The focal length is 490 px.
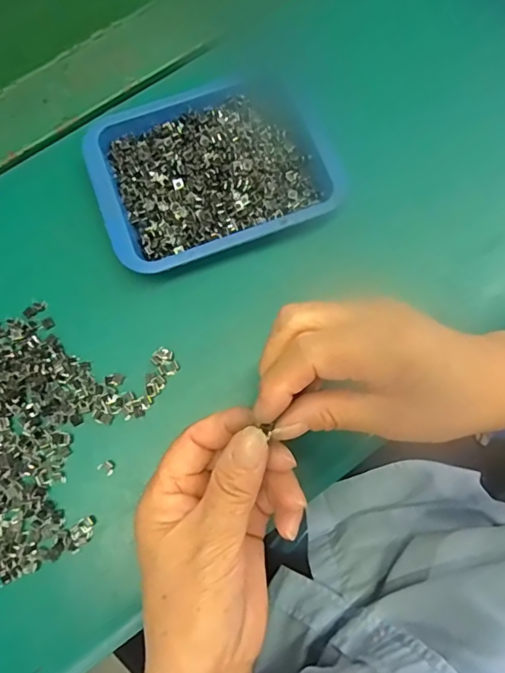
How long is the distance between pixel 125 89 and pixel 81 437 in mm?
251

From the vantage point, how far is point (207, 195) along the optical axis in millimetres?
319

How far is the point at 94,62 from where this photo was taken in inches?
14.37

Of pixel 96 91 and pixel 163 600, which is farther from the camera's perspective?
pixel 96 91

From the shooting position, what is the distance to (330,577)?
1.271 ft

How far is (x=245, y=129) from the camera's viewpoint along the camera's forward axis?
33.4 centimetres

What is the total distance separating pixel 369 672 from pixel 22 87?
1.411 ft

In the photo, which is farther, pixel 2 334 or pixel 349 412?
pixel 2 334

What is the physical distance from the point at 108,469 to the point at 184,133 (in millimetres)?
228

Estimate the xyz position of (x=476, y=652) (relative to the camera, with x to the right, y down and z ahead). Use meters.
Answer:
(0.105, 0.149, 0.229)

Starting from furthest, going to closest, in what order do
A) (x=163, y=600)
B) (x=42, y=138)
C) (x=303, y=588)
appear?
1. (x=303, y=588)
2. (x=42, y=138)
3. (x=163, y=600)

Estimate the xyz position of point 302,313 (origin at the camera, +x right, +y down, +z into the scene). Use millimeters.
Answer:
(22, -10, 215)

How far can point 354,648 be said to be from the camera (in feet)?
0.97

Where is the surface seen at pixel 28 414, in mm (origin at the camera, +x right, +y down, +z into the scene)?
(-139, 48, 303)

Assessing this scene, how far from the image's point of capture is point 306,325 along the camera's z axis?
21.4cm

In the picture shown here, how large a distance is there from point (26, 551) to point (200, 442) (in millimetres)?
140

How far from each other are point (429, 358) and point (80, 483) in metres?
0.22

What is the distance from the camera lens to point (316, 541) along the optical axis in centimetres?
44.6

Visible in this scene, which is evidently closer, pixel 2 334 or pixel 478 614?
pixel 478 614

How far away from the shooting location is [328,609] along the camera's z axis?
362 millimetres

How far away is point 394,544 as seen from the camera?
39.3 centimetres

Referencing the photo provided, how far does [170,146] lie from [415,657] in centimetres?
33.2

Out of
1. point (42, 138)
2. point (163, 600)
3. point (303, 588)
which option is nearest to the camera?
point (163, 600)
